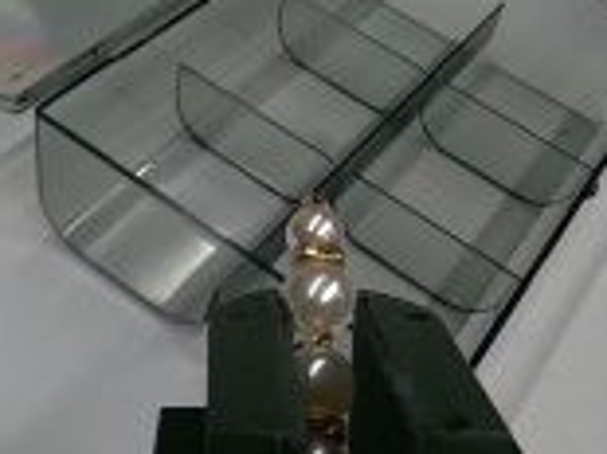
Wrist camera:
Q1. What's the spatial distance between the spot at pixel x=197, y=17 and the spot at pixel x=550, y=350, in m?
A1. about 0.145 m

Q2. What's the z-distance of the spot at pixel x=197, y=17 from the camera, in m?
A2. about 0.257 m

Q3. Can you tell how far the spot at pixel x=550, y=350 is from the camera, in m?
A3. about 0.260 m

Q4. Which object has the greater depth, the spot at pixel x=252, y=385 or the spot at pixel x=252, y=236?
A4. the spot at pixel x=252, y=236

